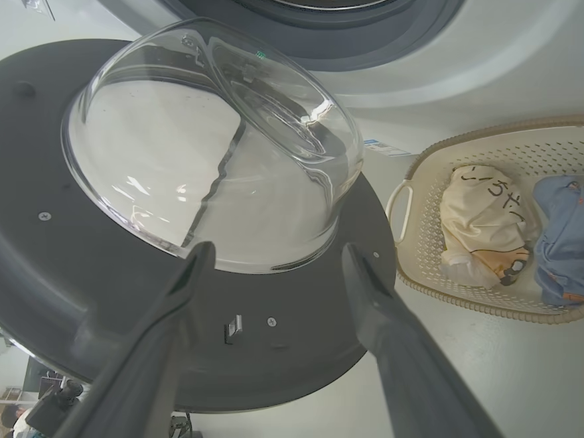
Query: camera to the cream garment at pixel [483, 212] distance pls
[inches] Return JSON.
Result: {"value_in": 18.3}
